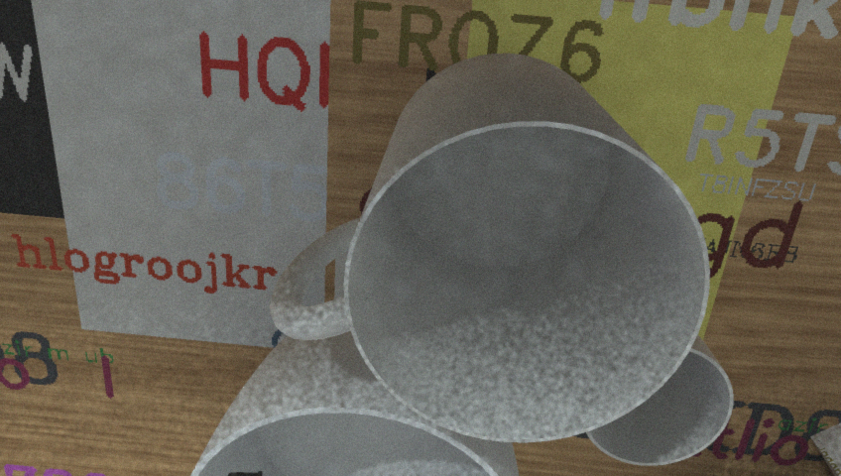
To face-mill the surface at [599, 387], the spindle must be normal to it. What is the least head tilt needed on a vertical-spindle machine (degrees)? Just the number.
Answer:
90
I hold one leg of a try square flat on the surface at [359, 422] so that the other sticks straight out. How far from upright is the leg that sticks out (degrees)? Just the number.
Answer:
0
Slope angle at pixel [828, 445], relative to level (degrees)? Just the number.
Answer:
90
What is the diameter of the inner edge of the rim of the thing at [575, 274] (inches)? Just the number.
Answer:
3
